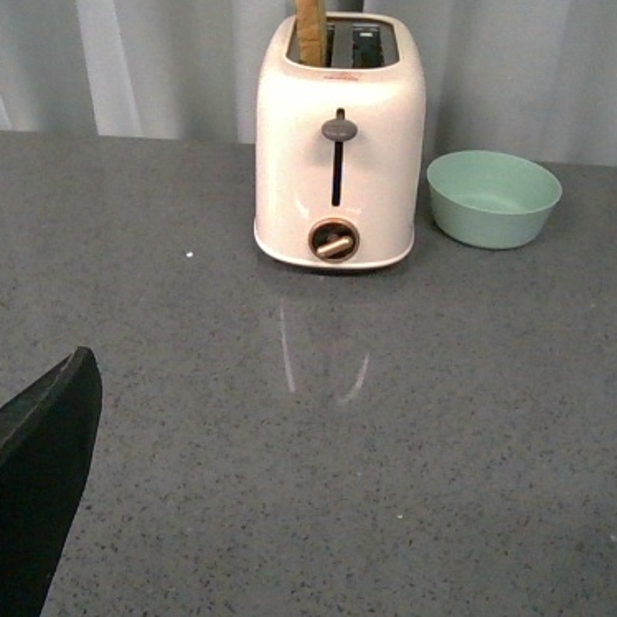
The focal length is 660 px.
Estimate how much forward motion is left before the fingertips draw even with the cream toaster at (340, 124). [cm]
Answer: 35.2 cm
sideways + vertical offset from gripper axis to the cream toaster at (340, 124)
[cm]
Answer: 2.1 cm right / 9.0 cm down
